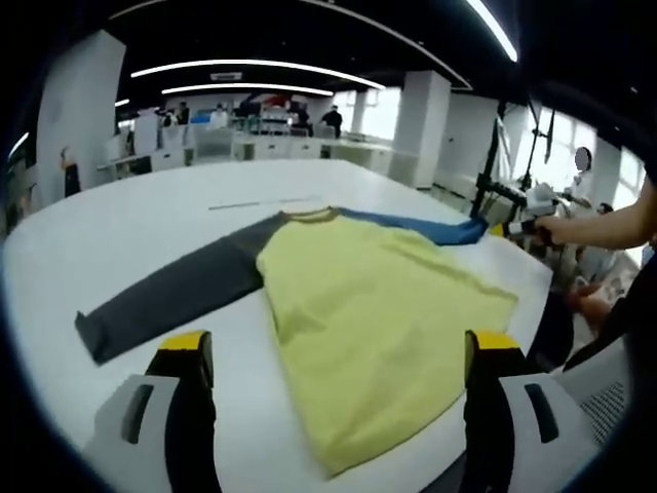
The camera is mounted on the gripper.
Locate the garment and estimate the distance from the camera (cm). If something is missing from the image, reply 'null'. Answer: (379, 308), 24.9 centimetres
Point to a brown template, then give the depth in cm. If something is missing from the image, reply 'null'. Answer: null
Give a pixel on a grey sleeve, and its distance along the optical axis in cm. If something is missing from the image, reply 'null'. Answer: (169, 293), 21.4 centimetres
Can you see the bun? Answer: no
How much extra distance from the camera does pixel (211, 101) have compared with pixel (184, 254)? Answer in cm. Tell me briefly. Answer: About 408.2 centimetres.
